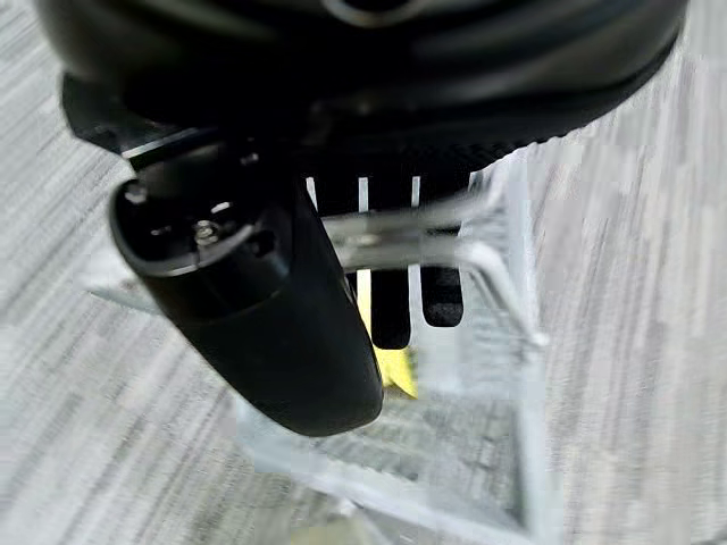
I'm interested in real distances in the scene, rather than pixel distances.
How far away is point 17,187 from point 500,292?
1.052m

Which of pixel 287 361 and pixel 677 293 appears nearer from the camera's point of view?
pixel 287 361

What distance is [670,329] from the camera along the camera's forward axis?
61.2 cm

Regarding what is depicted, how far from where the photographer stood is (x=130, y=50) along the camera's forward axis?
0.044 meters

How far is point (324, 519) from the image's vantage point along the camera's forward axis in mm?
500

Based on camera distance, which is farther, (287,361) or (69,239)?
(69,239)

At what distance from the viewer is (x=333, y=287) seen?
0.065m

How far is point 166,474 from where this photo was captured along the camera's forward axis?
0.527 meters

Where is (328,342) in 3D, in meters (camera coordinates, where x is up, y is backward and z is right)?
(-0.011, -0.065, -0.006)

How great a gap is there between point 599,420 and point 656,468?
10.1 centimetres

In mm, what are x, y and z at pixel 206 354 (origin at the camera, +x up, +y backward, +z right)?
(-13, -62, -28)

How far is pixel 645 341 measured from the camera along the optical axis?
605 mm

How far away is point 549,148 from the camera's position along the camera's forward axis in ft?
2.586

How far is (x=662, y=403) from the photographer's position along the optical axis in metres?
0.562

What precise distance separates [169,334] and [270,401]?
644 millimetres

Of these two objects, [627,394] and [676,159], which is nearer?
[627,394]

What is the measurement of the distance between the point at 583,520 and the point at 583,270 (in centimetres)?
42.1
